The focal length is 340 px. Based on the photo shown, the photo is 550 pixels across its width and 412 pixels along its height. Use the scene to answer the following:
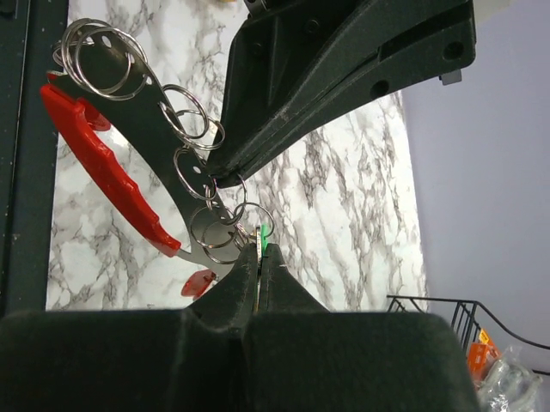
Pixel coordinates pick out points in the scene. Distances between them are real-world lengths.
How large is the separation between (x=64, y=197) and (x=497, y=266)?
727 millimetres

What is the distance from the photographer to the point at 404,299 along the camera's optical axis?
67.2 cm

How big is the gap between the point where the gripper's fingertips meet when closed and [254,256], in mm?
22

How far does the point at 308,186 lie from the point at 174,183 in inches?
18.28

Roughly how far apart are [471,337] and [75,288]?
629mm

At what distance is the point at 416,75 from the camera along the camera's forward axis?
0.480 ft

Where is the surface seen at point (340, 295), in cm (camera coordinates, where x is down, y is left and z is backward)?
(15.5, -11.2, -59.6)

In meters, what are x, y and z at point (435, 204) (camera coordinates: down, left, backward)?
(-0.007, -0.355, -0.755)

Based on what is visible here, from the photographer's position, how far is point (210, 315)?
75mm

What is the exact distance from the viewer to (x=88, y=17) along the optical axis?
43.5 cm

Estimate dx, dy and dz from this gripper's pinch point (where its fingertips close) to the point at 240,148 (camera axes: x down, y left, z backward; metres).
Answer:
(-0.043, 0.009, 0.014)

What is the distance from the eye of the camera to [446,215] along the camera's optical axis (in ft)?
2.40

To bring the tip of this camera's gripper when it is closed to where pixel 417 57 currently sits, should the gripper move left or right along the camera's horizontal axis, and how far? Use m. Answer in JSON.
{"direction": "right", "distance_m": 0.065}

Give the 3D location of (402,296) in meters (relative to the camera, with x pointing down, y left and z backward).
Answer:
(0.176, -0.248, -0.665)

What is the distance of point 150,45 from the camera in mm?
478

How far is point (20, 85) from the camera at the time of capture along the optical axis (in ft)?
1.25

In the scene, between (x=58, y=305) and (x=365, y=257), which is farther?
(x=365, y=257)

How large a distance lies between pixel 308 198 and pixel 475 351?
1.198 feet

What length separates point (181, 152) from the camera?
13.9 cm

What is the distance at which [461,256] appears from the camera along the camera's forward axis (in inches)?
27.59

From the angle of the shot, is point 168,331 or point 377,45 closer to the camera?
point 168,331

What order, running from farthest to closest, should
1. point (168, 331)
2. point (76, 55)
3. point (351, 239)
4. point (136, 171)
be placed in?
point (351, 239) → point (136, 171) → point (76, 55) → point (168, 331)

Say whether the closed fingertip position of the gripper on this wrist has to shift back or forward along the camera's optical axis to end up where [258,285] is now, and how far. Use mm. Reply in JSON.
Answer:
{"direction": "back", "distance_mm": 50}

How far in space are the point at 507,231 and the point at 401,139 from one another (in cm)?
30.0

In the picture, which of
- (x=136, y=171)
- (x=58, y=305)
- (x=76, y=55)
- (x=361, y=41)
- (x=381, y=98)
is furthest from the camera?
(x=381, y=98)

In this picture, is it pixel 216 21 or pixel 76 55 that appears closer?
pixel 76 55

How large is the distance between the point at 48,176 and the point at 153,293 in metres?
0.18
